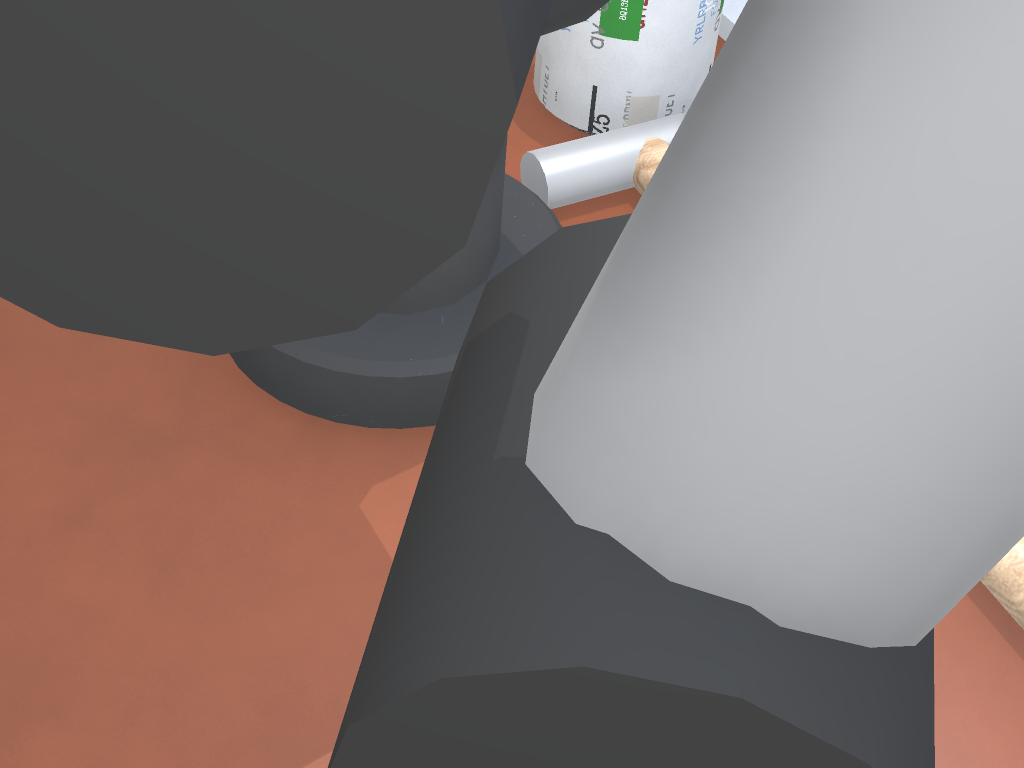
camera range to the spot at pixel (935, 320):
19.3 cm
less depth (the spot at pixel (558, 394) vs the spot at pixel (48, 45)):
The spot at pixel (48, 45)
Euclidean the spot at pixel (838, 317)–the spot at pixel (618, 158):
49.1 cm
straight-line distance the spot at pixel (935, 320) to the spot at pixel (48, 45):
11.5 cm
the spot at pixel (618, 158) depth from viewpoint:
68.2 cm
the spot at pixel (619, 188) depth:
69.1 cm
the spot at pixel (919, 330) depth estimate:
19.5 cm
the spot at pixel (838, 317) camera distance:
19.9 cm
